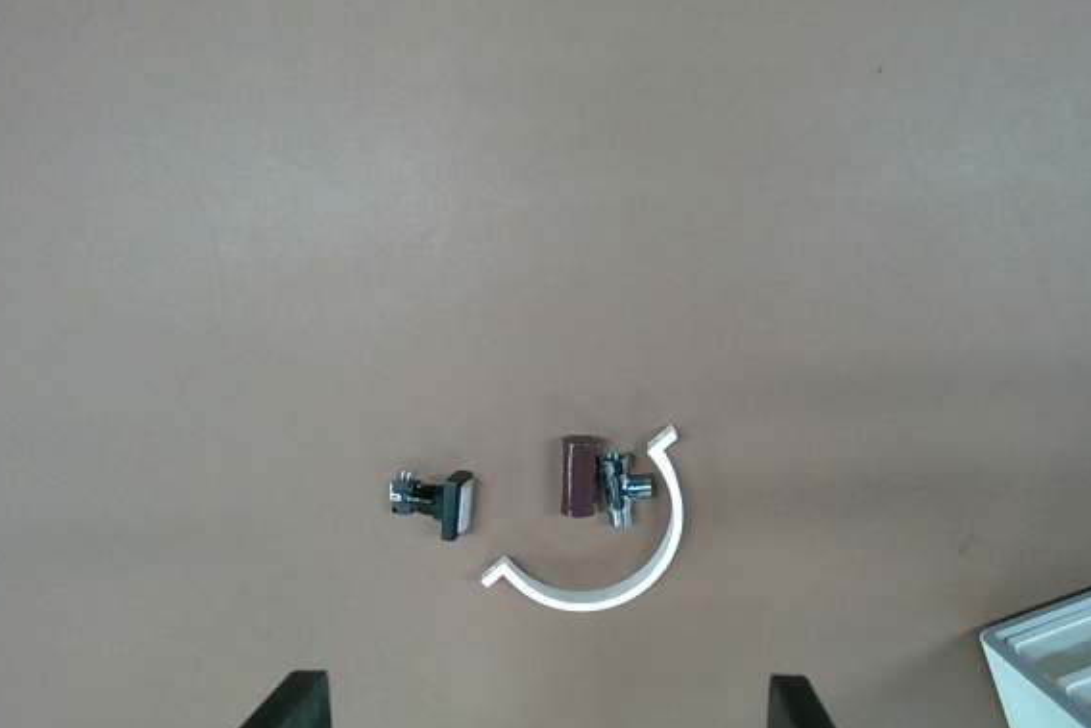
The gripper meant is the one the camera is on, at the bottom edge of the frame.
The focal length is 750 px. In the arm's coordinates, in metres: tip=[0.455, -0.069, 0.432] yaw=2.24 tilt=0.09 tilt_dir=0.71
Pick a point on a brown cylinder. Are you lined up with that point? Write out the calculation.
Brown cylinder: at (579, 494)
Going straight down, the gripper lands at: (580, 414)
Gap right in the image ~ -0.002 m
Gap up in the image ~ -0.059 m
Image right, in the arm's axes = (cos(yaw), sin(yaw)) = (cos(2.24), sin(2.24)) = (-0.620, 0.784)
Image up, in the arm's axes = (-sin(yaw), cos(yaw)) = (-0.784, -0.620)
Move = gap right * image right + gap up * image up = -0.002 * (-0.620, 0.784) + (-0.059) * (-0.784, -0.620) = (0.047, 0.035) m
New position = tip + move = (0.455, -0.069) + (0.047, 0.035) = (0.502, -0.034) m
Distance to move = sqrt(0.047**2 + 0.035**2) = 0.059 m
Lined up (within 0.02 m)? 0.059 >= 0.02, so no
